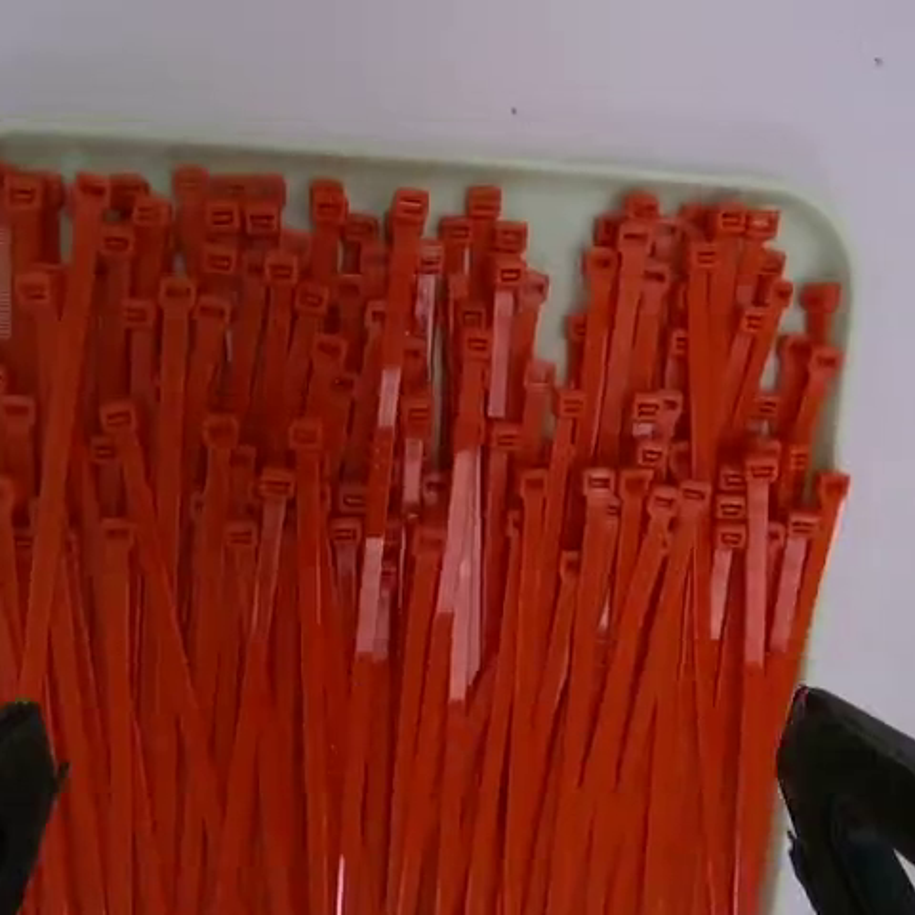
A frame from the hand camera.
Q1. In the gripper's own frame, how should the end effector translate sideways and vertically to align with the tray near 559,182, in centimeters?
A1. In the end effector's frame, pointing the fingers straight at the tray near 559,182 calls for a shift of 4.1 centimeters right and 5.2 centimeters up.

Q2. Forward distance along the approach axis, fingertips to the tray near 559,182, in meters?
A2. Roughly 0.155 meters ahead of the tips.

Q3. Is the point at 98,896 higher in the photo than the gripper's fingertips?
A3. No.

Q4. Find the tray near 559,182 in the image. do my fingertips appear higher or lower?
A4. The fingertips are lower in the image.

